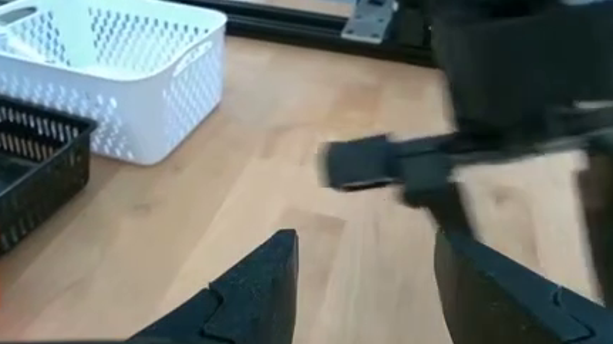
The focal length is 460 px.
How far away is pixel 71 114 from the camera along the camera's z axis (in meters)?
0.344

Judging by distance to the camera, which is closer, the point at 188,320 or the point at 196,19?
the point at 188,320

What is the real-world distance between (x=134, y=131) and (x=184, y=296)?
13.8cm

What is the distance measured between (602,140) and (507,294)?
0.486 feet

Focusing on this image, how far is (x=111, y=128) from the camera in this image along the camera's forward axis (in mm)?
358

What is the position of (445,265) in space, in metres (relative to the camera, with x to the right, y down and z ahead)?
(0.030, 0.020, 0.097)

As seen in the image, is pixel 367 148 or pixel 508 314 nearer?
pixel 508 314

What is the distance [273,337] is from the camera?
0.079 meters

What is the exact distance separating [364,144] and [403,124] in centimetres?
26.0

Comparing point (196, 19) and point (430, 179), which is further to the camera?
point (196, 19)

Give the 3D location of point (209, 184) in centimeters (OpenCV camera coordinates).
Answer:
(-7.7, 1.0, 37.1)

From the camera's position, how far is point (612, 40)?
0.457 ft

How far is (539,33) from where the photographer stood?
5.76 inches

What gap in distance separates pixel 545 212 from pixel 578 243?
0.035 meters

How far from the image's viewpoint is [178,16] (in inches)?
17.38

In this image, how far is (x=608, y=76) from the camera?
0.142m

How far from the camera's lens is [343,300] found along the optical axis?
0.291 metres

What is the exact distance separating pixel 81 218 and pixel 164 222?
59mm

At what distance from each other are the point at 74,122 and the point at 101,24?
7.19 inches

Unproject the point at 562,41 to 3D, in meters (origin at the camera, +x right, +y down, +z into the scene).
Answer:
(0.083, -0.042, 0.144)

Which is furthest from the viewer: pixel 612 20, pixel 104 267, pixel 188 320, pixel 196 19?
pixel 196 19

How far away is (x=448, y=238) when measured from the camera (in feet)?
0.321

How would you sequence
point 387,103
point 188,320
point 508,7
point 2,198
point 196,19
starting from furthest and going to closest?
1. point 387,103
2. point 196,19
3. point 2,198
4. point 508,7
5. point 188,320
